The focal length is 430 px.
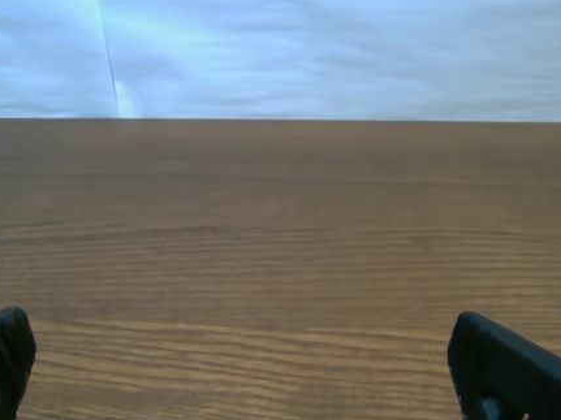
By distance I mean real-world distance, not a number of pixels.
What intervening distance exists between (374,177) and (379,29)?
203 millimetres

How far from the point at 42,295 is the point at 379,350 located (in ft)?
0.853

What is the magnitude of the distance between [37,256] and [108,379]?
156 mm

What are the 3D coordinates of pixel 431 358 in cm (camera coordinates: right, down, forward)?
(10.1, 10.0, 29.6)

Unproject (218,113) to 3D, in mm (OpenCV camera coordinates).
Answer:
(-92, -141, 614)

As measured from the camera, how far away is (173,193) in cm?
45.0

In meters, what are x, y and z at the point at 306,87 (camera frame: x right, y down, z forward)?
(0.035, -0.170, 0.593)

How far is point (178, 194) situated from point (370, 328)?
24.3 centimetres

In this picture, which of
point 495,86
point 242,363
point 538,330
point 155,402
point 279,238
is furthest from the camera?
point 495,86

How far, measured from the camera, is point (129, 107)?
0.606 meters

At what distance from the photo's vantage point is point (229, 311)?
32.1 centimetres

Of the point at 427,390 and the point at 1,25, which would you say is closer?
the point at 427,390

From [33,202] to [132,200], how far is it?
106 millimetres

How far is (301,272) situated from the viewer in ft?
1.178

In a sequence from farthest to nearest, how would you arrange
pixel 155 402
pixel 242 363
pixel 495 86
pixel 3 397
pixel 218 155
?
pixel 495 86
pixel 218 155
pixel 242 363
pixel 155 402
pixel 3 397

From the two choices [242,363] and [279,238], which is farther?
[279,238]

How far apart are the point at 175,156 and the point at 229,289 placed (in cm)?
23.9

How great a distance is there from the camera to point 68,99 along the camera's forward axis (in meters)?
0.598

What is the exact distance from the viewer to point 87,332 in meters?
0.297

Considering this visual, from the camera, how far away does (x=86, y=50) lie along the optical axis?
0.557 m

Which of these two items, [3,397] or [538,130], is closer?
[3,397]

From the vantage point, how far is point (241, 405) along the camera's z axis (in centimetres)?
26.0

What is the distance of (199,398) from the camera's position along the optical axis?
0.860 feet
